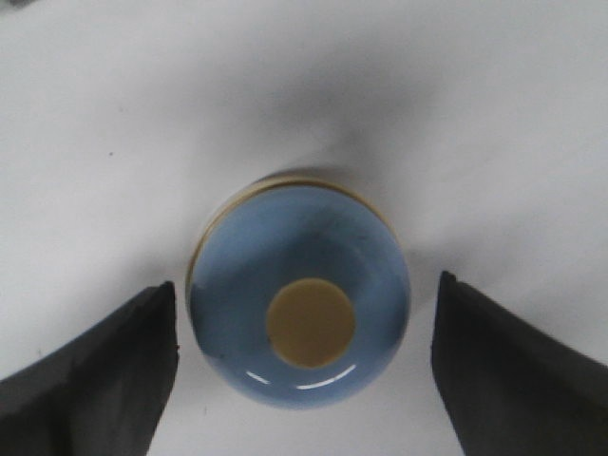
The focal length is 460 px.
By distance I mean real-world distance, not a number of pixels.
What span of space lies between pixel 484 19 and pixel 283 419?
136 mm

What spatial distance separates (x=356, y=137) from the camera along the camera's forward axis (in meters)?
0.140

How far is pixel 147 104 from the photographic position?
0.447ft

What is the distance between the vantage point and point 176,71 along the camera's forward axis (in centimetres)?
13.6

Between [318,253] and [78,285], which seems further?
[78,285]

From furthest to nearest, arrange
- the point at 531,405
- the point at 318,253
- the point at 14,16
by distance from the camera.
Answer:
1. the point at 14,16
2. the point at 318,253
3. the point at 531,405

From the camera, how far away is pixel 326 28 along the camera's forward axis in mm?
137

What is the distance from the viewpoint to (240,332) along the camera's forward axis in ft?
0.359

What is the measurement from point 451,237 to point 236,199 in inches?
2.64

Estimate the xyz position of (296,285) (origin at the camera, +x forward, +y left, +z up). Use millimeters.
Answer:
(102, 2, -17)

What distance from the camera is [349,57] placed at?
0.138 meters

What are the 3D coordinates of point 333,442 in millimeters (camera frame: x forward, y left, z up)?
(148, -9, -74)

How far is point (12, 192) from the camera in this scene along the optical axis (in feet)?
0.446

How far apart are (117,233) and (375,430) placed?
101 mm

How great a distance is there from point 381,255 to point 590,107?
0.283 ft

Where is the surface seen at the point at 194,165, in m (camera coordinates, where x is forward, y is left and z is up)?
(0.139, 0.033, 0.012)

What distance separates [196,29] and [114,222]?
6.1cm

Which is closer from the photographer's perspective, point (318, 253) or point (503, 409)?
point (503, 409)

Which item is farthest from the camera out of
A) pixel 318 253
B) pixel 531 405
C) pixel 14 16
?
pixel 14 16

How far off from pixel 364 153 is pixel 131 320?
80 millimetres

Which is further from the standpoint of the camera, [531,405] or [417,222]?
[417,222]

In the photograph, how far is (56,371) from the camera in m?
0.073

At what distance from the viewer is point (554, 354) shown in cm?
7.8
